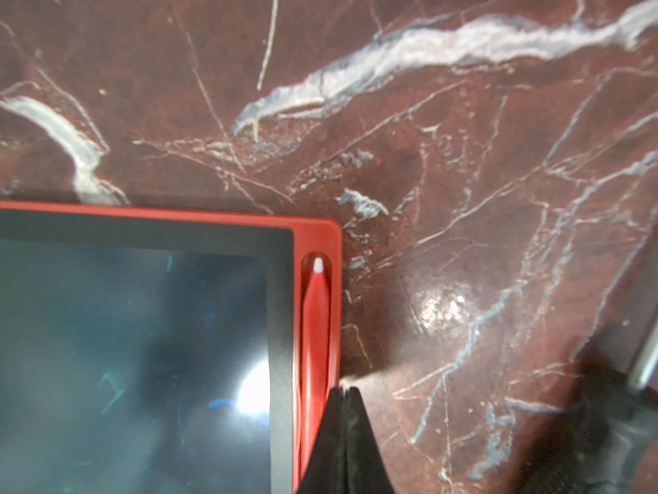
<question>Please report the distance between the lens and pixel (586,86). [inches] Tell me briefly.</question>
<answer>The distance from the camera to pixel (586,86) is 2.9 in.</answer>
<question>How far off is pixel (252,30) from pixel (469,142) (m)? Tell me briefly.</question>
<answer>A string stretched from pixel (469,142) to pixel (252,30) would measure 0.070 m.</answer>
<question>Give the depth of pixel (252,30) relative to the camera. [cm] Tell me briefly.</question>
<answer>Measured from the camera, pixel (252,30) is 7.8 cm away.</answer>
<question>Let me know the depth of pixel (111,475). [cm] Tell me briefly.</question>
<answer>Measured from the camera, pixel (111,475) is 12.3 cm away.</answer>
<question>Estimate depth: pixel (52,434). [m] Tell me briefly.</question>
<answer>Pixel (52,434) sits 0.119 m from the camera.</answer>
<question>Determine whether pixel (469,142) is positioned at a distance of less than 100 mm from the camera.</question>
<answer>Yes.</answer>
